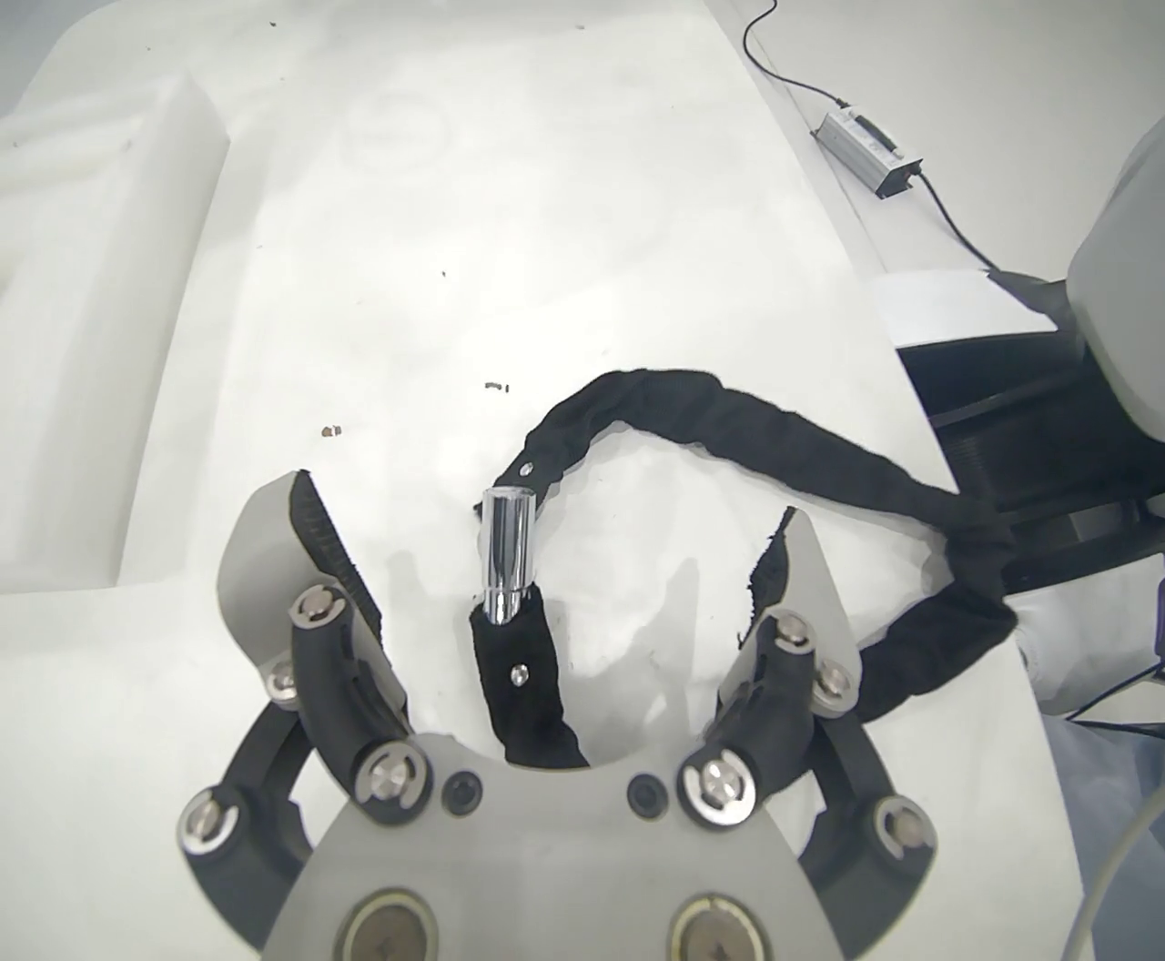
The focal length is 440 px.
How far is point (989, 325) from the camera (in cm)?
53.5
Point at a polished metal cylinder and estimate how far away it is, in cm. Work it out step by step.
Pixel: (507, 559)
Edge pixels: (504, 624), (508, 486)
Size in the image = √((508 - 504)² + (624 - 486)²) = 138 px
True size ≈ 4.9 cm
Depth = focal length × true size / size in the image = 440 × 4.9 / 138 = 15.6 cm
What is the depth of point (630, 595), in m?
0.18
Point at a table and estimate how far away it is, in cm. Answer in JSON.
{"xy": [545, 181], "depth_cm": 25.7}
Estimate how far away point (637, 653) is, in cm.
17.4
